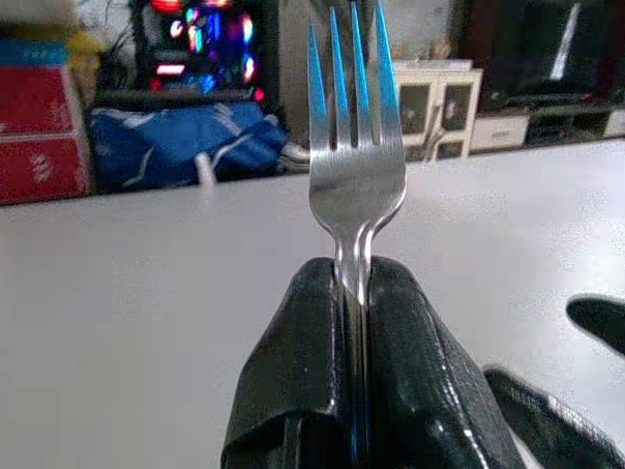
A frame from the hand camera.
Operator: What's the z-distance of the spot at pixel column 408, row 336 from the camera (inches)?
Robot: Roughly 2.5 inches.
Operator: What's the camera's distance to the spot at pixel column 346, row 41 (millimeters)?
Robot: That's 141 millimeters.
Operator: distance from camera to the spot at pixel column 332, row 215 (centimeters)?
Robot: Somewhere near 11.2 centimeters.
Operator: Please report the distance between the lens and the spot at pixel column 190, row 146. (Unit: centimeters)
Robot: That's 77.6 centimeters.
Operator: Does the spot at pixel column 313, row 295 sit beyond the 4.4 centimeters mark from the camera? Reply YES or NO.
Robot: YES.
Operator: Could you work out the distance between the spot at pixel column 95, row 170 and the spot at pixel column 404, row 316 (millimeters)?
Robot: About 849 millimeters, straight-line.
